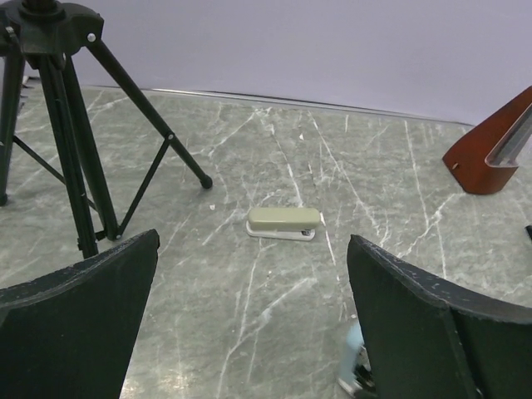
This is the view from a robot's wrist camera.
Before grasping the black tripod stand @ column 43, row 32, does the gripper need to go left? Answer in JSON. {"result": true}
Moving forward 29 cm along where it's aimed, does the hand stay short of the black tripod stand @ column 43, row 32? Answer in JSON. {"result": false}
